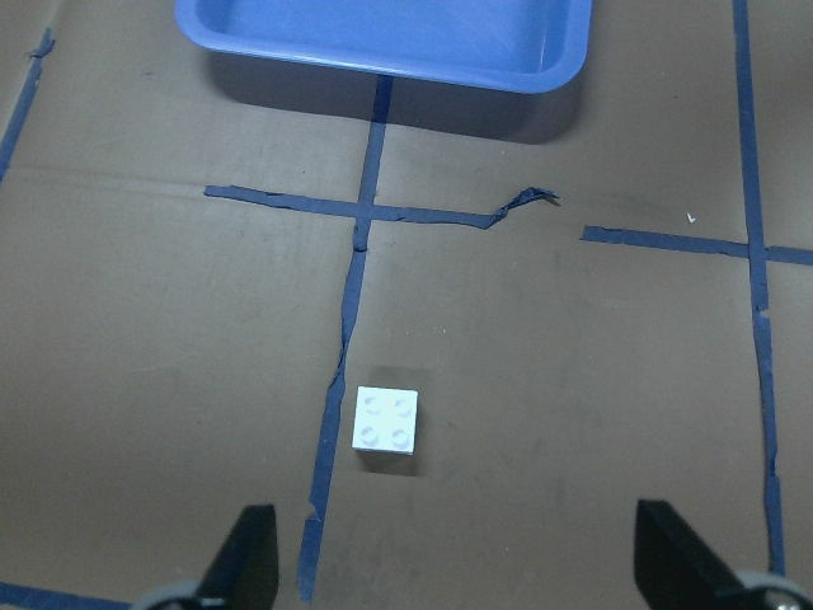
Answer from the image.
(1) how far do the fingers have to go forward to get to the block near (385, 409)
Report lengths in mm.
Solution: Approx. 145 mm
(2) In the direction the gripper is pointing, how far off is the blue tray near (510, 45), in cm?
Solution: Approx. 26.3 cm
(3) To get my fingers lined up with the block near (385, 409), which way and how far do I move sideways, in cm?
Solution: Left by 2.5 cm
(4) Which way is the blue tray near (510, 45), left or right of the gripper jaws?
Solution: Right
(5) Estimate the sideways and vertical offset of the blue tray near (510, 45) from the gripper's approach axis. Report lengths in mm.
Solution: Right by 56 mm and up by 213 mm
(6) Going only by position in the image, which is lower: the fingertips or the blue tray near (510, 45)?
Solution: The fingertips
